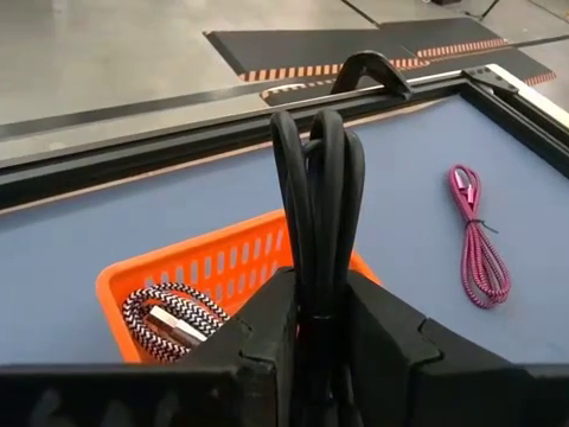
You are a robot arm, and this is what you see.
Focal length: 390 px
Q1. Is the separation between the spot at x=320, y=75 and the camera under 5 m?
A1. yes

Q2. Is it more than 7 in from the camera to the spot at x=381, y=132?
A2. yes

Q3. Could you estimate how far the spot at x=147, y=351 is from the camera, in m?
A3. approx. 0.163 m

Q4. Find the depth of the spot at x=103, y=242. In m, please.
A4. approx. 0.234 m

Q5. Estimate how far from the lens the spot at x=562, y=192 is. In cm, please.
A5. approx. 40.5 cm

